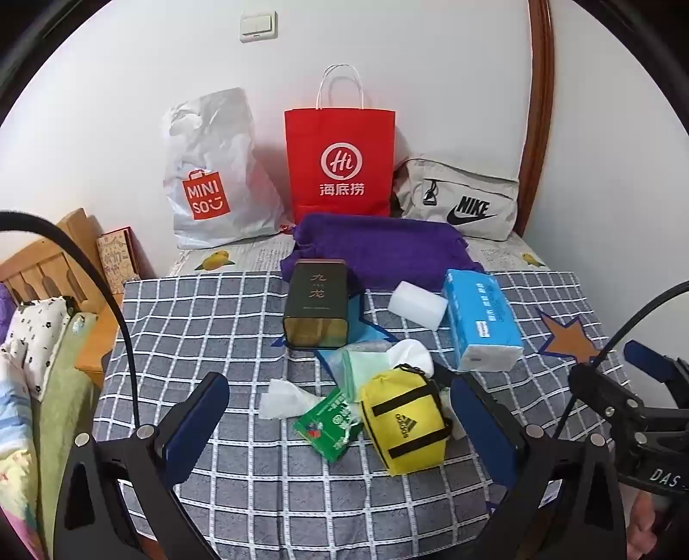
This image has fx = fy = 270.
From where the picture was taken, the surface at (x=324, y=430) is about 25 cm away.
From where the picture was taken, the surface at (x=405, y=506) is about 20 cm away.
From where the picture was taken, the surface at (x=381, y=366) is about 31 cm away.
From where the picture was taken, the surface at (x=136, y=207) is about 60 cm away.
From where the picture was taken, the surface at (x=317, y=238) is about 55 cm away.
